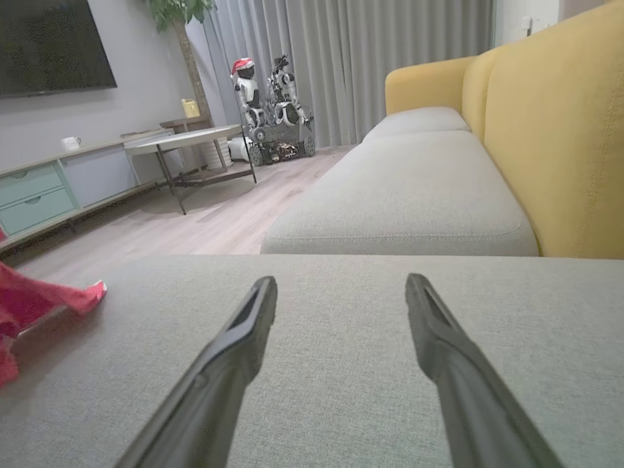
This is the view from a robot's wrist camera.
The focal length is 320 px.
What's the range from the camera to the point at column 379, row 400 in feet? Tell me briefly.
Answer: The depth is 0.7ft.
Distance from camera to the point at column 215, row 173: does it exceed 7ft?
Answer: yes
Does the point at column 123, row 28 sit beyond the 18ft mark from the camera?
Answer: no
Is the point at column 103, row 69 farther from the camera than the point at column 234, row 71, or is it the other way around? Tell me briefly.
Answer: It would be the point at column 234, row 71.
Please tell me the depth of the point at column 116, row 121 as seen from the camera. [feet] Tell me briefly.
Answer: Maybe 9.0ft.
